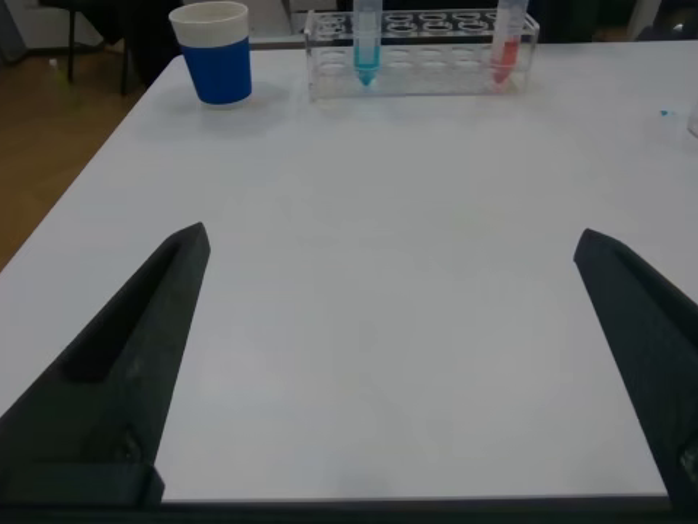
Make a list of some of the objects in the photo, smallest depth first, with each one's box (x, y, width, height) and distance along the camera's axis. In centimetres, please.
- blue and white paper cup: [169, 1, 83, 105]; 44.3 cm
- test tube with blue liquid: [352, 0, 30, 87]; 46.4 cm
- test tube with blue liquid: [490, 0, 39, 86]; 48.8 cm
- clear plastic tube rack: [304, 10, 235, 89]; 49.4 cm

